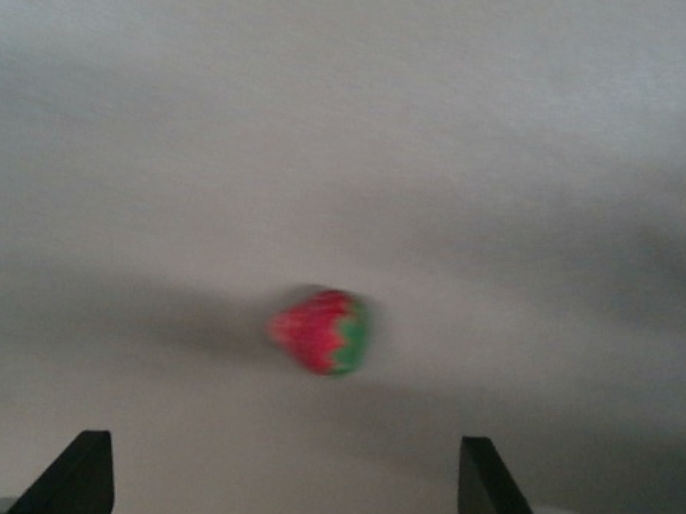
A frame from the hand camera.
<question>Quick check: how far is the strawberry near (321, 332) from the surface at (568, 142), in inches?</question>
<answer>4.5 in</answer>
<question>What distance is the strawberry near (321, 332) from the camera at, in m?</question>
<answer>Approximately 0.215 m.</answer>
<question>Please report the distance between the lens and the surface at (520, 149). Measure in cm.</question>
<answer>Estimated at 21.8 cm.</answer>
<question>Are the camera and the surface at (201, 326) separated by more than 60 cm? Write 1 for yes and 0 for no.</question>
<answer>0</answer>
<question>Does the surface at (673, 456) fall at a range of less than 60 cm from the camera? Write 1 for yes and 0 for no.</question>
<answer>1</answer>
